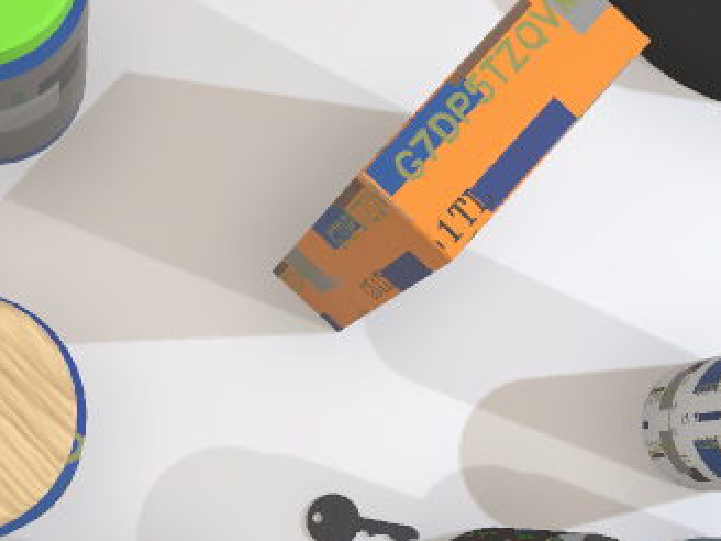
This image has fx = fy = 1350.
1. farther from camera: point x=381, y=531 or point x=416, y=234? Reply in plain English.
The farther one is point x=381, y=531.
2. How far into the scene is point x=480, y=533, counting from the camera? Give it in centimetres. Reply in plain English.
Maybe 51.8 cm.
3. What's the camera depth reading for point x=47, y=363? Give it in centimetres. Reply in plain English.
It's 37.2 cm away.
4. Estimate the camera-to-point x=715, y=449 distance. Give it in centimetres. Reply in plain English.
Depth: 50.5 cm.
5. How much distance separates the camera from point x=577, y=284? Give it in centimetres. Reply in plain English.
Somewhere near 56.9 cm.
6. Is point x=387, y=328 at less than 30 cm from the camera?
no
